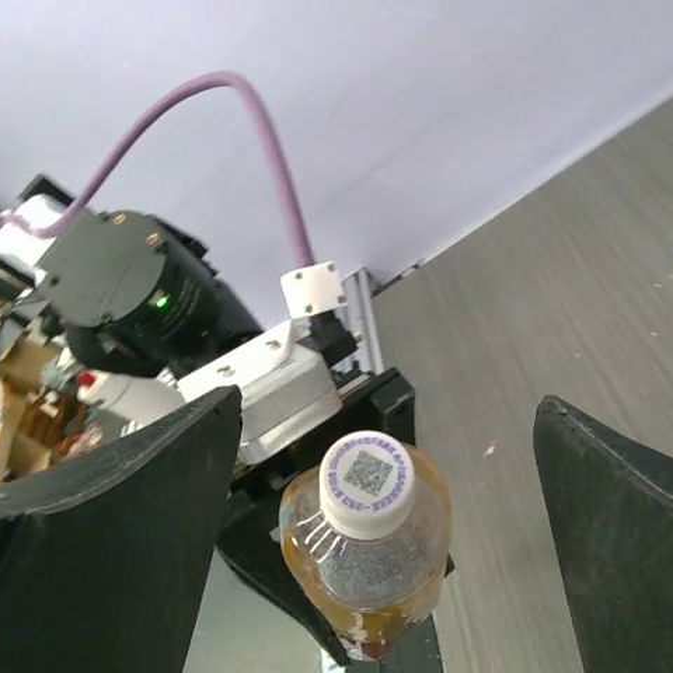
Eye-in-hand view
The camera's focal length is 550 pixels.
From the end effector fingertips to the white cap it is 3.2 cm.
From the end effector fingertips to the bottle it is 3.9 cm.
